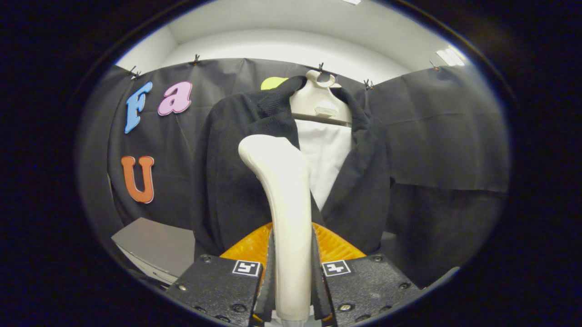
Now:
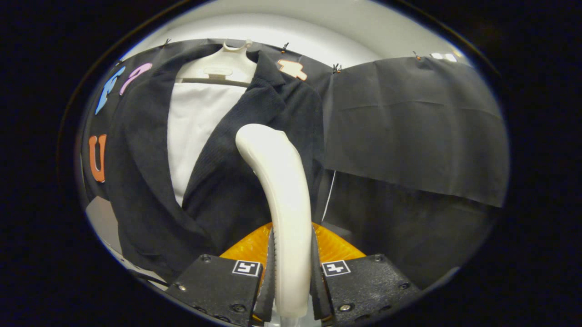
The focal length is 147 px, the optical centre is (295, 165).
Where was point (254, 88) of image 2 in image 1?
[359, 130]
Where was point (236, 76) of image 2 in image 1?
[337, 116]
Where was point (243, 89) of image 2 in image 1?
[349, 129]
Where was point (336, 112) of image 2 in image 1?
[377, 128]
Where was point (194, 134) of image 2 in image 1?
[325, 167]
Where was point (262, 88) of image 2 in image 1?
[365, 130]
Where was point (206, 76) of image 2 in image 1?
[314, 114]
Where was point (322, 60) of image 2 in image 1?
[355, 77]
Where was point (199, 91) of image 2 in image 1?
[320, 131]
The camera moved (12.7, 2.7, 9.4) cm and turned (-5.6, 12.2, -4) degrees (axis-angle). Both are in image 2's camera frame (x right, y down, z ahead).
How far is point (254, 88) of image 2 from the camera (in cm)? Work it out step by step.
Match in image 1: (359, 130)
Lens distortion: too large to triangulate
Depth: about 17.1 cm
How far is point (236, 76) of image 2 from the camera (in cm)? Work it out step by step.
Match in image 1: (337, 116)
Lens distortion: too large to triangulate
Depth: about 17.3 cm
